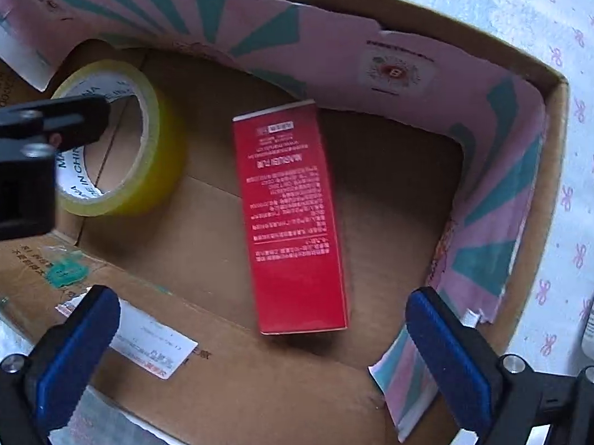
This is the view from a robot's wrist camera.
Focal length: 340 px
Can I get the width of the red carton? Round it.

4 centimeters

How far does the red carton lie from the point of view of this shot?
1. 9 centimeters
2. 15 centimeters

2

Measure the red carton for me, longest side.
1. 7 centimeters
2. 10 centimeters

2

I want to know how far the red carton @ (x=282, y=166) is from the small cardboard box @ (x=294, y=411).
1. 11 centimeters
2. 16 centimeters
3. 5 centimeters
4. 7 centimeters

1

